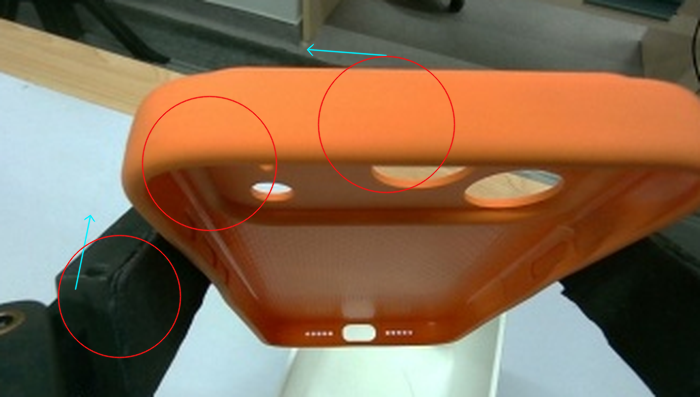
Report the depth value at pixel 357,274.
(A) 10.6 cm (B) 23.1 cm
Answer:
A
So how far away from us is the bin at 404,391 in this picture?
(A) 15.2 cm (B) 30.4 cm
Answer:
B
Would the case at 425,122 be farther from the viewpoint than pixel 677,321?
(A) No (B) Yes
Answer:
A
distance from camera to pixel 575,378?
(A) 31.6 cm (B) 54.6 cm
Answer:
A
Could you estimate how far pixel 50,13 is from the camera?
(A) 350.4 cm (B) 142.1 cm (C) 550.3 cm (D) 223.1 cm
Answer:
B
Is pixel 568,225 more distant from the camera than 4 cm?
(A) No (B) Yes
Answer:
B
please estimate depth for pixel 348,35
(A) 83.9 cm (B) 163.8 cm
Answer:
B
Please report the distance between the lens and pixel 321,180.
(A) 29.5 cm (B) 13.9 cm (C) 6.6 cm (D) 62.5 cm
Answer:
C
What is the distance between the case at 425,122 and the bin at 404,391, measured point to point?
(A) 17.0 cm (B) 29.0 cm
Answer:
B
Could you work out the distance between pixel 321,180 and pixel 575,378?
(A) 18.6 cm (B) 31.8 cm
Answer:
B
